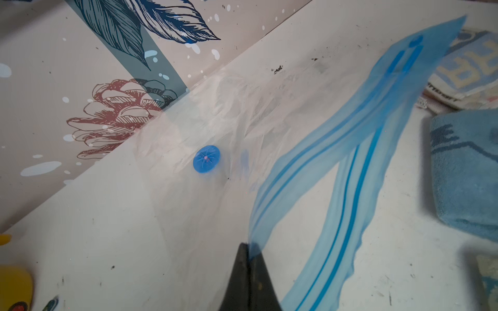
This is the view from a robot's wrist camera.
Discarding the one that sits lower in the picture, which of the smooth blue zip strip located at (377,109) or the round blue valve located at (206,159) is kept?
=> the smooth blue zip strip
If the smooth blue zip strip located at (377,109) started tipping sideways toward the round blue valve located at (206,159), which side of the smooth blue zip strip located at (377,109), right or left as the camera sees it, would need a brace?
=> left
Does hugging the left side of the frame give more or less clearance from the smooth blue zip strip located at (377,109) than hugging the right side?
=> more
